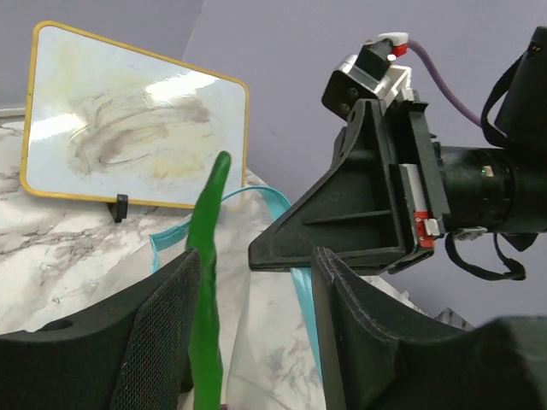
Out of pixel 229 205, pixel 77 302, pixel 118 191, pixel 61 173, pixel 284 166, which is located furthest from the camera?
pixel 284 166

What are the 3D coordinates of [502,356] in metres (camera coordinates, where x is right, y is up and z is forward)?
(0.021, -0.014, 0.033)

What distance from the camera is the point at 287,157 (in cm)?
77.3

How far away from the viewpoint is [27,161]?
423mm

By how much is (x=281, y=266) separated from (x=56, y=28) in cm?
43.8

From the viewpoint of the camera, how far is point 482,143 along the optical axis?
0.605 meters

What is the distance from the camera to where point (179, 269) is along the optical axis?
0.374 feet

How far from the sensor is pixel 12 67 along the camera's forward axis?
530 mm

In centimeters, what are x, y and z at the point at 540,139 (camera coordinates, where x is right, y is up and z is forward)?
(15.4, 3.8, 21.2)

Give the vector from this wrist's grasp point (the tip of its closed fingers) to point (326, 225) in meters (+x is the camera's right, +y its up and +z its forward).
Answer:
(0.037, 0.009, 0.055)

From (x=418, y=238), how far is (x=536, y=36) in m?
0.130

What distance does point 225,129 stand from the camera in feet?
1.893

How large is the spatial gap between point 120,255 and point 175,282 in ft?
1.245

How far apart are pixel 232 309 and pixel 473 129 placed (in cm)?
47.9

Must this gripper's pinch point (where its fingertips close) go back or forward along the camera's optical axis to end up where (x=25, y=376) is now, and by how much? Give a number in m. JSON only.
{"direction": "back", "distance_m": 0.103}

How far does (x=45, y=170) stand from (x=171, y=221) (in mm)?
171

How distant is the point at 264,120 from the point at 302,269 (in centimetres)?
60.8

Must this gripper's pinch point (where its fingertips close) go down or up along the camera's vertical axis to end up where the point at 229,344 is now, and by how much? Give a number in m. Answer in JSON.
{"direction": "down", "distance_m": 0.143}

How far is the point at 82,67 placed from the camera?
461 millimetres

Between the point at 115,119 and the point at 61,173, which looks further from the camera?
the point at 115,119

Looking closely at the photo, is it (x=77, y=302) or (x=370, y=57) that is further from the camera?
(x=77, y=302)

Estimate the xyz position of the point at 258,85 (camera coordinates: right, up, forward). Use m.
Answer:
(-0.031, 0.242, 0.755)

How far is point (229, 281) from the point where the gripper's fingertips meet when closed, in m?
0.368

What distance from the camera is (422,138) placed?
208 millimetres

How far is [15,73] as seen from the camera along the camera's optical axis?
54.1 cm

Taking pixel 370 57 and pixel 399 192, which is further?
pixel 370 57

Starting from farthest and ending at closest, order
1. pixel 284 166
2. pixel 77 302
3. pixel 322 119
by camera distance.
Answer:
1. pixel 284 166
2. pixel 322 119
3. pixel 77 302
